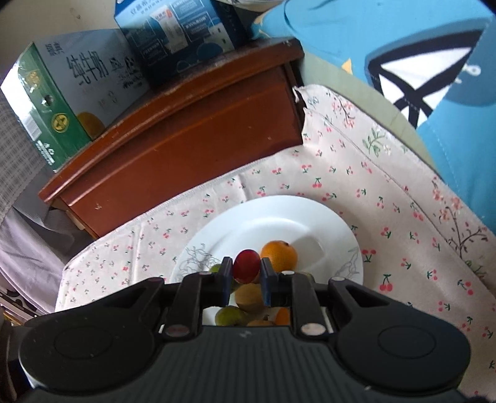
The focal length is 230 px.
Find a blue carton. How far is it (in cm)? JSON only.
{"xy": [180, 34], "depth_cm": 37.1}
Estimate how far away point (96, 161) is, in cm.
28.4
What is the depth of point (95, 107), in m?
0.281
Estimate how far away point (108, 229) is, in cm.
39.1
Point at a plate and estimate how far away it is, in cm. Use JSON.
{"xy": [279, 214], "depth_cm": 26.5}
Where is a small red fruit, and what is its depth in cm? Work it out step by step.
Pixel: (246, 266)
Endpoints: (245, 283), (247, 249)
Apparent size = √((247 - 245)² + (283 - 249)²) = 34 px
Real size ≈ 2.2 cm
Depth = focal length × real size / apparent size = 230 × 2.2 / 34 = 14.9 cm
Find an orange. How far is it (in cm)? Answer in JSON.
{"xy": [279, 256], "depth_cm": 20.2}
